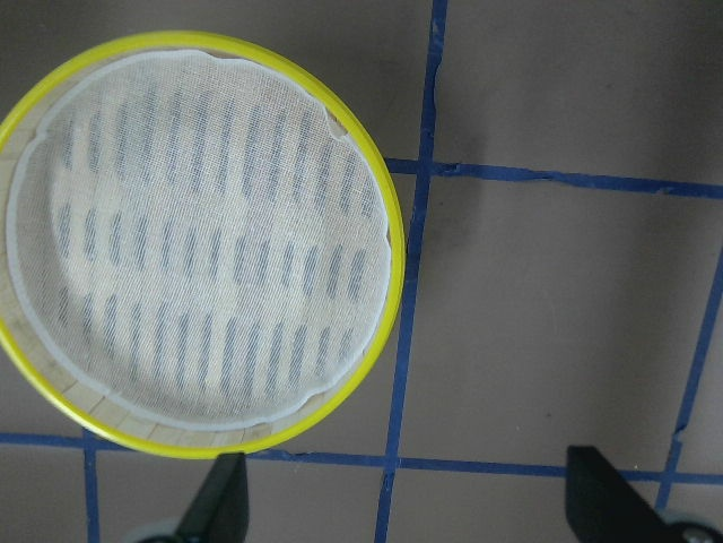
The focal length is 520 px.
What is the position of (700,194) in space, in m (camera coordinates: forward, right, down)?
(0.381, 0.244, -0.054)

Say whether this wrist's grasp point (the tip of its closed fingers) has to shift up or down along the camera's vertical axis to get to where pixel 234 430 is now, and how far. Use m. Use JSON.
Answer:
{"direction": "down", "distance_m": 0.038}

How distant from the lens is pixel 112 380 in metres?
0.319

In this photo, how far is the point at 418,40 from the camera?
0.351m

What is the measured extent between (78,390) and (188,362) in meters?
0.063

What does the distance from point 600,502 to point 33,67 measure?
40.7 centimetres

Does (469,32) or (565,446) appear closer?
(469,32)

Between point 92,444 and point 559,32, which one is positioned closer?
point 559,32

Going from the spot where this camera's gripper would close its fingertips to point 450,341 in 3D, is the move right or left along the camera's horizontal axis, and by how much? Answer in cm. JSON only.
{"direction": "right", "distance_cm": 5.3}

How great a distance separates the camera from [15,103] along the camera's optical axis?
0.354m

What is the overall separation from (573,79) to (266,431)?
1.008 feet

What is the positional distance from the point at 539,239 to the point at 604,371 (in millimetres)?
123

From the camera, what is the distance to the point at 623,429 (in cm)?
42.8

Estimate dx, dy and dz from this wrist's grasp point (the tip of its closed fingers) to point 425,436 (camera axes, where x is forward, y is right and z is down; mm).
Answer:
(265, 36, 77)

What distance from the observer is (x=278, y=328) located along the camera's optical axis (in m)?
0.327

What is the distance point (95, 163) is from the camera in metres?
0.298

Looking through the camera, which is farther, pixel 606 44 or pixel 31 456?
pixel 31 456

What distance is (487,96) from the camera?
0.361 metres

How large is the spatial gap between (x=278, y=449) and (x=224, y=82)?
0.942ft

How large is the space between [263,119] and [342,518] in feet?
1.092

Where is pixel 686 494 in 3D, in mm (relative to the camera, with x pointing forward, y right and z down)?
(445, 273, 194)

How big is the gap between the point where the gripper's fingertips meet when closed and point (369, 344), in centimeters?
14.2

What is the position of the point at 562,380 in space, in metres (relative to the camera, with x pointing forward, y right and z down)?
(0.415, 0.154, 0.090)

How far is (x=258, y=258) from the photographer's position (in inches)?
12.61

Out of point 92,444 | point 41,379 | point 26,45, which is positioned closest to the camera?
point 41,379

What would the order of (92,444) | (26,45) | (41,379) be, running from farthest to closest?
(92,444) → (26,45) → (41,379)

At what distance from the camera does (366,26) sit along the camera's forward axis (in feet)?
1.142
